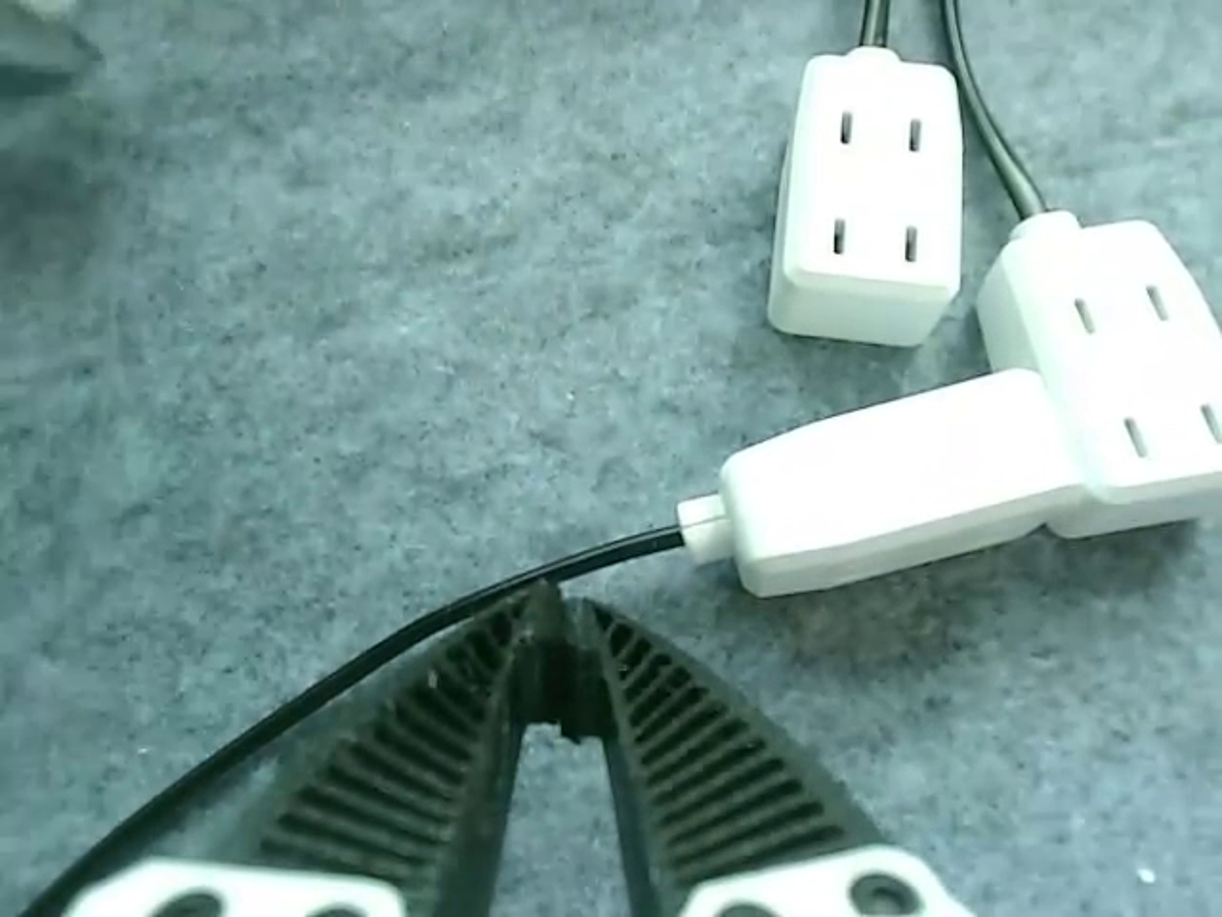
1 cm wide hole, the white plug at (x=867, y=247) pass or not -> No.
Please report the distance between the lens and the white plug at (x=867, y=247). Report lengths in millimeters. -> Approx. 143 mm.
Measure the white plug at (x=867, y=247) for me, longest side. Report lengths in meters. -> Approx. 0.054 m.
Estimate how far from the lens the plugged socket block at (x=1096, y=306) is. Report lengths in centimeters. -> Approx. 13.8 cm.
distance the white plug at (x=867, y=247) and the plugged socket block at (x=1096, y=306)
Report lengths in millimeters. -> Approx. 37 mm.
